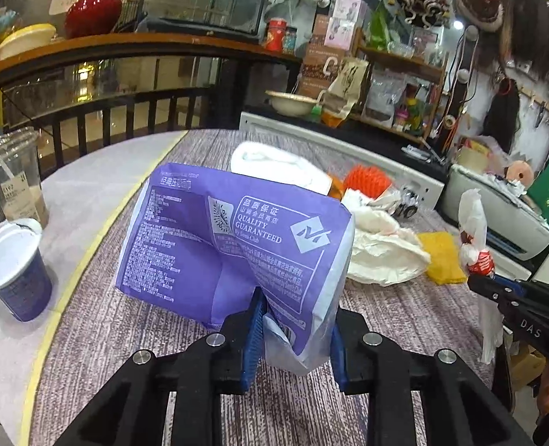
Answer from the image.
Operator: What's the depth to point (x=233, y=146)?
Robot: Approx. 55 centimeters.
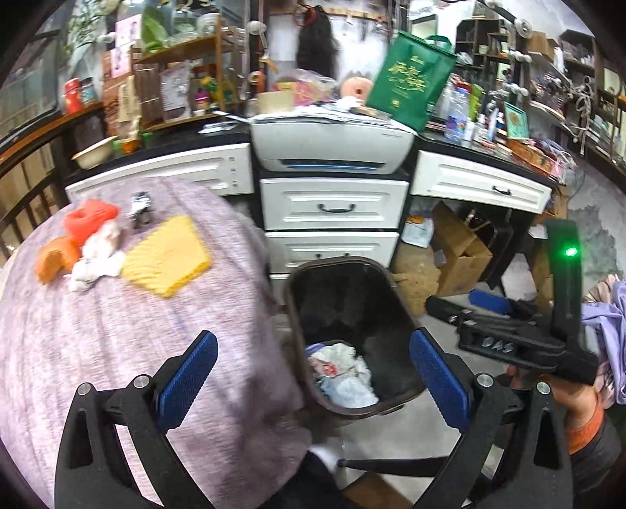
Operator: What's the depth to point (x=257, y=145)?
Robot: Approx. 54 centimeters.
